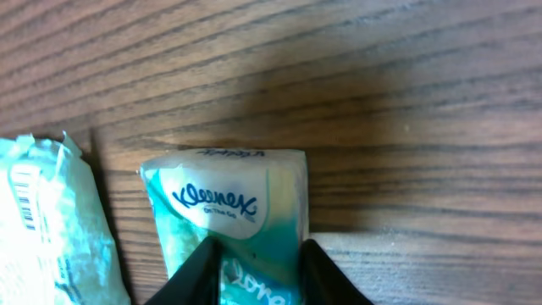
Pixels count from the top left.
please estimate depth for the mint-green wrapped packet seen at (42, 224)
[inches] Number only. 4
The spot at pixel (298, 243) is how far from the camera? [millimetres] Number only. 83
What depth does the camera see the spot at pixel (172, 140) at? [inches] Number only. 4
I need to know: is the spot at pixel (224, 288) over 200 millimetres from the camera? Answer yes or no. no
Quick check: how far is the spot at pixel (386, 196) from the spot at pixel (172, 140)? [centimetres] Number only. 9
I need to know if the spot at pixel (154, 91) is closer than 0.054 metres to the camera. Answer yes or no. no
